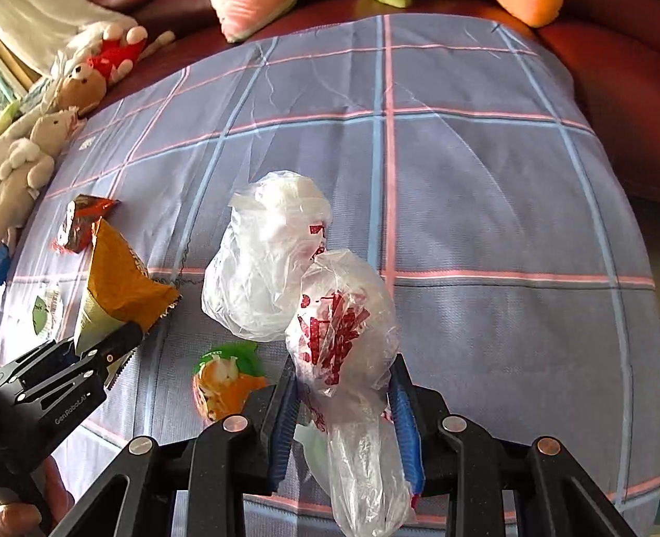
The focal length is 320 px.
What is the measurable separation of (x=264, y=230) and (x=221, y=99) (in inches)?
13.36

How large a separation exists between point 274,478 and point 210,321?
0.551 ft

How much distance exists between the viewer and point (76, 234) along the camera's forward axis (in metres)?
0.273

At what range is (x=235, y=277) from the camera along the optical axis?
0.360ft

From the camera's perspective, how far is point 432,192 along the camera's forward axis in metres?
0.217

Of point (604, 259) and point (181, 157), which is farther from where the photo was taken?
point (181, 157)

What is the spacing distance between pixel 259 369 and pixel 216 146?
0.232m

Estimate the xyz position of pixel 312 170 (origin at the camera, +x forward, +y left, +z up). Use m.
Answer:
(0.253, 0.015, 0.080)

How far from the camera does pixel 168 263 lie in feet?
0.821

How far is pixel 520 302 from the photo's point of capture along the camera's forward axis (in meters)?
0.169

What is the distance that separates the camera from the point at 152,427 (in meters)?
0.191

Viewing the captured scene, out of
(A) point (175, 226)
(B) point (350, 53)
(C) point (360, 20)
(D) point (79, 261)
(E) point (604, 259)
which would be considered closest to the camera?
(E) point (604, 259)

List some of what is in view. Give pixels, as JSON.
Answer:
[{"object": "crumpled clear plastic bag", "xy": [334, 356]}]

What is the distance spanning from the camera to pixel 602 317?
0.148 metres

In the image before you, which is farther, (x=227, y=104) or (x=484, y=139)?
(x=227, y=104)

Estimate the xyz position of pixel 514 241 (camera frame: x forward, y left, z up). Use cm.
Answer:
(18.6, -12.2, 1.9)

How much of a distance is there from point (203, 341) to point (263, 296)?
133 millimetres

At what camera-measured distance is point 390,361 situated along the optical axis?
0.097 m
